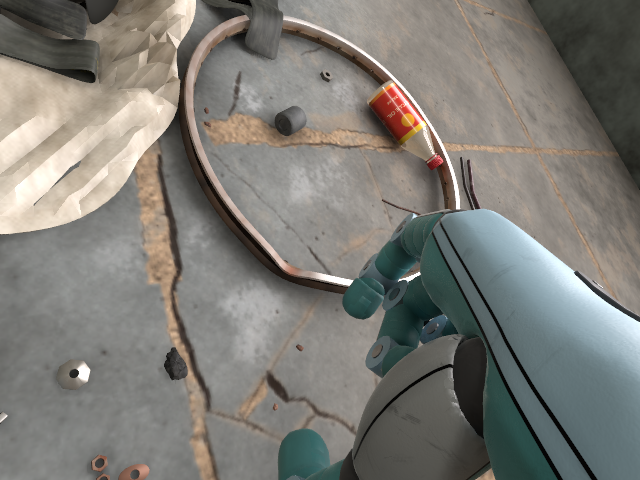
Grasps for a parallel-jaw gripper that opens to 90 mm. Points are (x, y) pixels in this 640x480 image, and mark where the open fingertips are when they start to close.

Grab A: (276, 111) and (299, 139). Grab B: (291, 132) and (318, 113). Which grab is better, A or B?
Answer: A

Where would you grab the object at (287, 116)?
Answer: [[277, 111], [299, 139]]

